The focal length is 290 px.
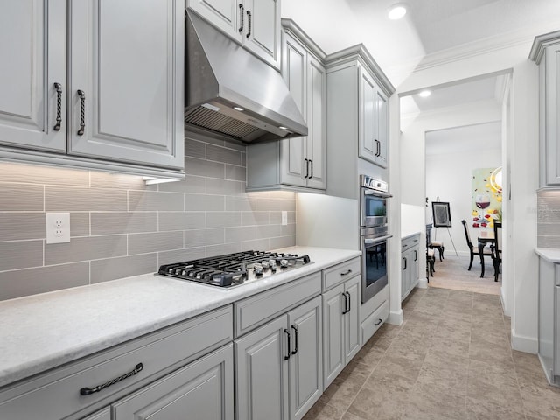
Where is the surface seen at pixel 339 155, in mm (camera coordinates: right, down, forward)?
(516, -478, 2555)

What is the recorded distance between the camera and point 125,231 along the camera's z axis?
58.1 inches

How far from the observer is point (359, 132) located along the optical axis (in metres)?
2.49

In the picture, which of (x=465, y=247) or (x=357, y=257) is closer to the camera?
(x=357, y=257)

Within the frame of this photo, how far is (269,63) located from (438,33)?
6.33ft

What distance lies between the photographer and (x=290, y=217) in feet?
8.90

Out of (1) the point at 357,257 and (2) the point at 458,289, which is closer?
(1) the point at 357,257

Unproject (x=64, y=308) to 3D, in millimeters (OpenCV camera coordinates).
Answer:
(-755, 344, 1022)

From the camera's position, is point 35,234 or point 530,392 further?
point 530,392

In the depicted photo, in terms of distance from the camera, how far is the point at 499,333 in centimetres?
299

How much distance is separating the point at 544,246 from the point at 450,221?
5.71 meters

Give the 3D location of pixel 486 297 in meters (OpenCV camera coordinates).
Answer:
(2.94, 1.24, 4.17)

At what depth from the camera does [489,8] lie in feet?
7.82

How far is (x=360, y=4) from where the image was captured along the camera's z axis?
2.30 m

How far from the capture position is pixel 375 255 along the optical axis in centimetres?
276

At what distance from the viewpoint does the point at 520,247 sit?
2598mm

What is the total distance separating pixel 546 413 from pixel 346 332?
1278mm

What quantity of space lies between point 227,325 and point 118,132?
33.9 inches

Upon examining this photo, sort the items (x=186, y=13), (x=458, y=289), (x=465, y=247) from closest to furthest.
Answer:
(x=186, y=13)
(x=458, y=289)
(x=465, y=247)

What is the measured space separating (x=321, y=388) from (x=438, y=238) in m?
7.61

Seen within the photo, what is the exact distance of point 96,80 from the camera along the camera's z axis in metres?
1.05

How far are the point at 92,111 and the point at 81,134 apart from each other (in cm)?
10

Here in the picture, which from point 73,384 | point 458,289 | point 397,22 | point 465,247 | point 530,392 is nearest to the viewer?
point 73,384
